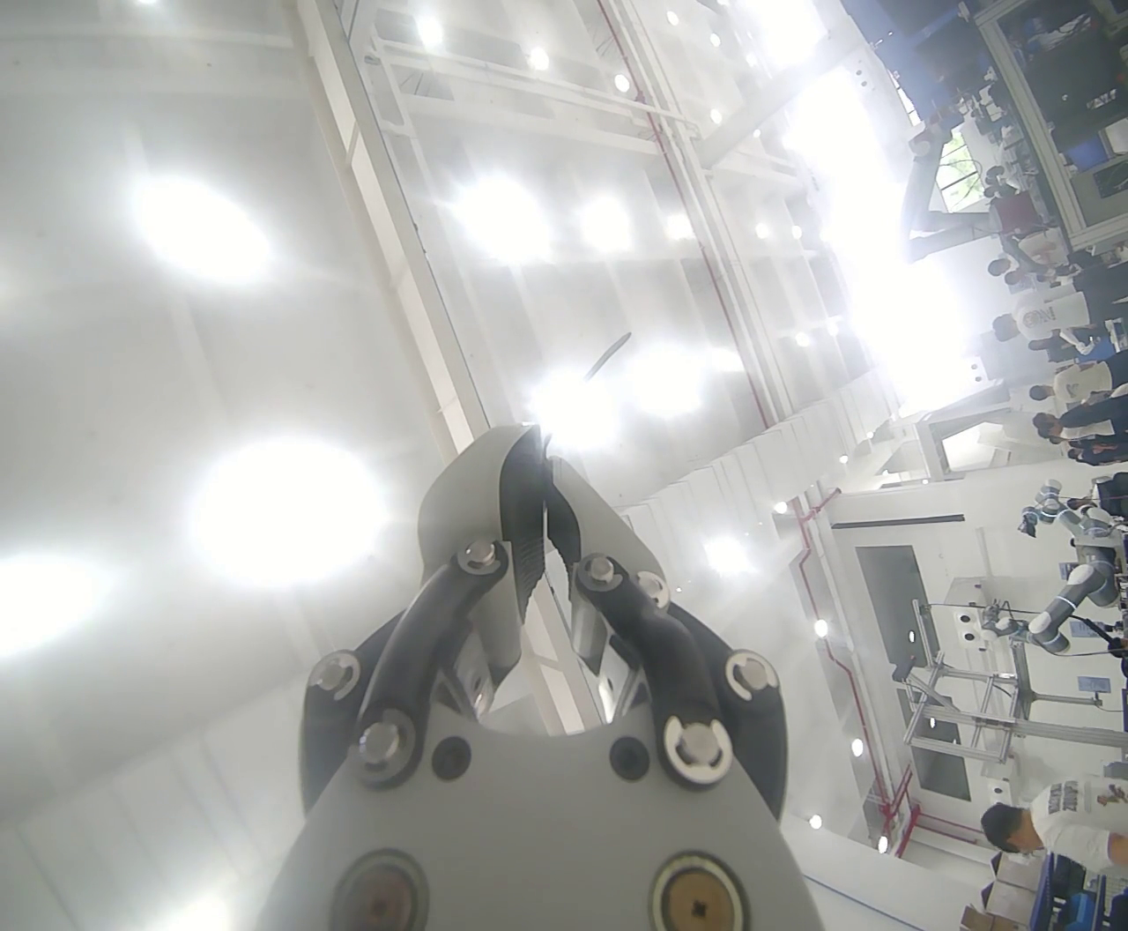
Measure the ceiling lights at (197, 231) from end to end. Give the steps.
Physical span: about 127.7 cm
Opposite edges: (144, 199), (259, 268)
Span in the image = sqrt((259 - 144)^2 + (268 - 199)^2) = 134 px
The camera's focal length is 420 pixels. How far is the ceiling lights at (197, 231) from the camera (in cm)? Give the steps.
Distance from the camera = focal length * physical span / span in the image = 420 * 127.7 / 134 = 400.3 cm
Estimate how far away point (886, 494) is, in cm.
628.6
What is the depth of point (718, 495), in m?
6.20
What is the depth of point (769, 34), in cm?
650.5
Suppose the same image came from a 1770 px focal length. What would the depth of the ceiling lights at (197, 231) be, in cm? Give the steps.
Distance from the camera = focal length * physical span / span in the image = 1770 * 127.7 / 134 = 1686.8 cm
